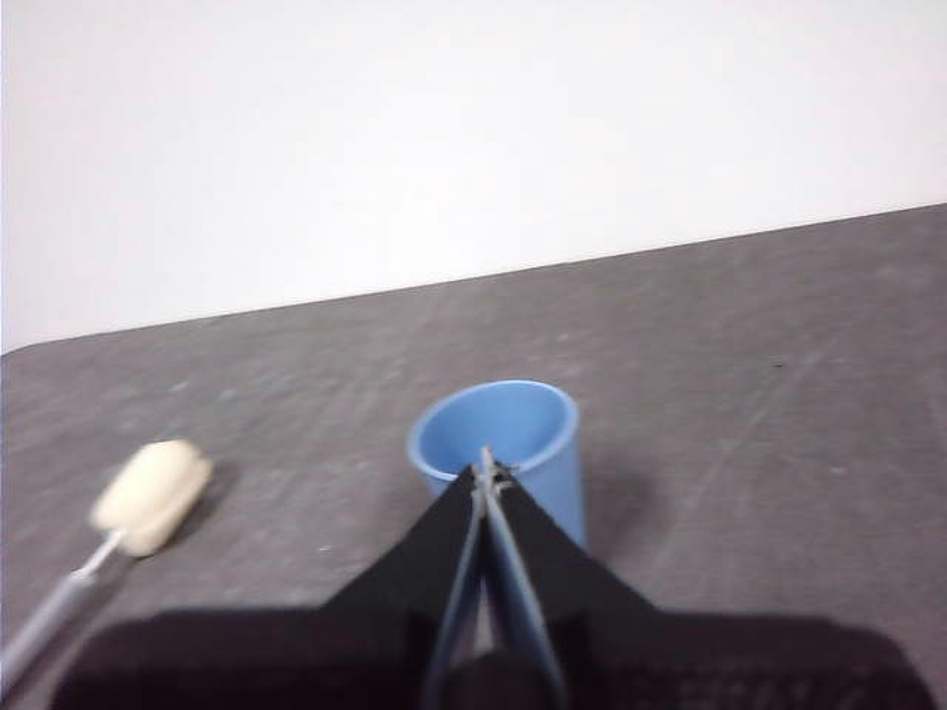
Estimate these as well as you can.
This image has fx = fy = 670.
Input: The grey handle — depth? Roughly is fine. Don't use digits.
Output: four hundred fourteen millimetres
Input: Relative to my gripper, is the grey handle on the left or the right?
Output: left
Input: In the picture from the camera on the wrist, what's the up/down difference between the grey handle and the gripper's direction line? Roughly is fine. Don't use digits.
Output: down by two hundred twenty-four millimetres
